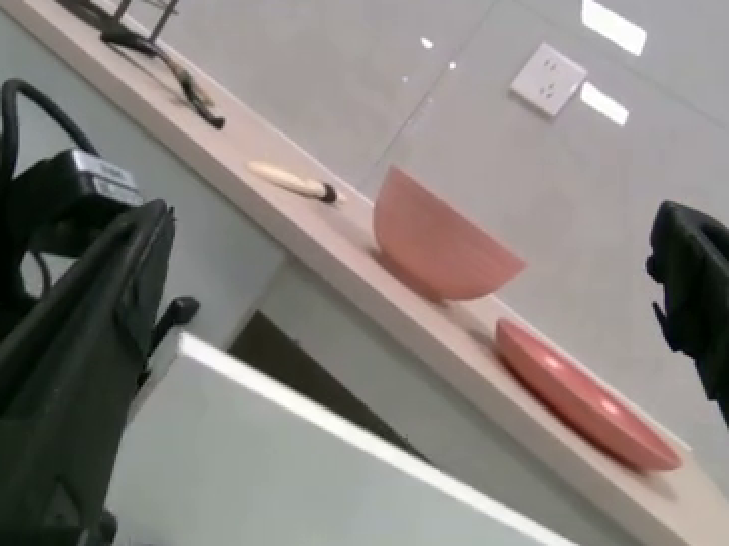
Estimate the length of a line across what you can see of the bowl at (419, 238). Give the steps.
Physical span ≈ 12.1 cm
Edges: (375, 205), (491, 292)
Apparent span = sqrt((491 - 375)^2 + (292 - 205)^2) = 145 px
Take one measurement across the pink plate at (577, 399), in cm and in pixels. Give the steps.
Physical span ≈ 13.9 cm
Edges: (497, 333), (663, 469)
Apparent span = sqrt((663 - 497)^2 + (469 - 333)^2) = 215 px
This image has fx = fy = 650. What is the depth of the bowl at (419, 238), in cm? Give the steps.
Distance from the camera = focal length * physical span / apparent span = 650 * 12.1 / 145 = 54.2 cm
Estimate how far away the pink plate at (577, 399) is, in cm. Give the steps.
Distance from the camera = focal length * physical span / apparent span = 650 * 13.9 / 215 = 42.0 cm
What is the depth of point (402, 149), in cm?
104.2
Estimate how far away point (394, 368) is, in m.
0.41
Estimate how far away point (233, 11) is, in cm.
117.3
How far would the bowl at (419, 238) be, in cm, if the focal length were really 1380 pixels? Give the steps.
Distance from the camera = focal length * physical span / apparent span = 1380 * 12.1 / 145 = 115.2 cm
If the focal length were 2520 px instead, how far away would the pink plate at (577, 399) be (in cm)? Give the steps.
Distance from the camera = focal length * physical span / apparent span = 2520 * 13.9 / 215 = 162.9 cm
